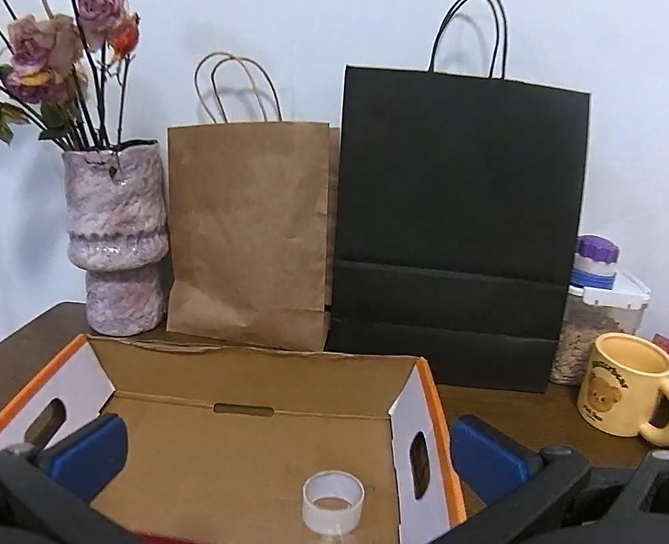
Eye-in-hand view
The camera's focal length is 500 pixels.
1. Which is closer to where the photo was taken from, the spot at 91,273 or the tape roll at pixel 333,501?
The tape roll at pixel 333,501 sits closer.
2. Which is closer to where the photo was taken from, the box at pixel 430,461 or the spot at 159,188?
The box at pixel 430,461 sits closer.
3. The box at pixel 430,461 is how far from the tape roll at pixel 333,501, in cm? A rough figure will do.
It comes to 8cm.
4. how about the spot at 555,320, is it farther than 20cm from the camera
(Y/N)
Y
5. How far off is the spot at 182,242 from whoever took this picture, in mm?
605mm.
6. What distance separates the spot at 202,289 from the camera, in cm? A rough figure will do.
I'd say 61cm.
